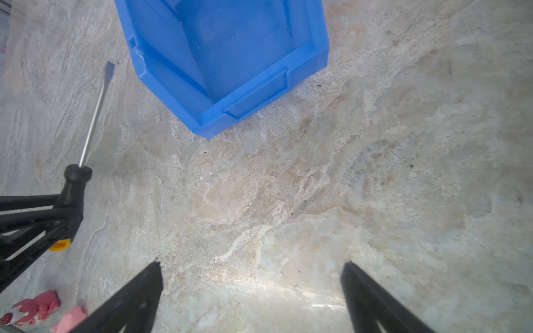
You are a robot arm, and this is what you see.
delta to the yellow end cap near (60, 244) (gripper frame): 0.206 m left, 0.066 m down and 0.074 m forward.
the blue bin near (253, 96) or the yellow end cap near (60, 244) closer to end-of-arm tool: The blue bin.
